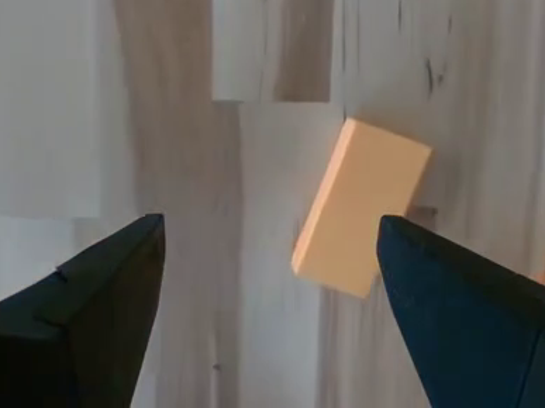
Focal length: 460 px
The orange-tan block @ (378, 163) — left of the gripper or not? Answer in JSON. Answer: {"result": false}
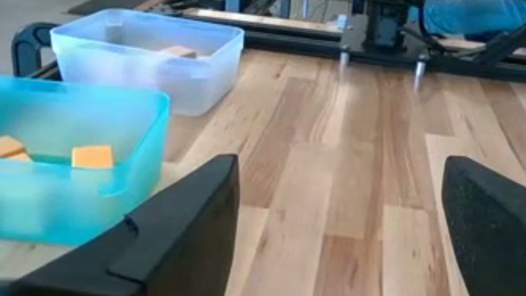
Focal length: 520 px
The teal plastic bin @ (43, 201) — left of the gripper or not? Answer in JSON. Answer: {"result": true}
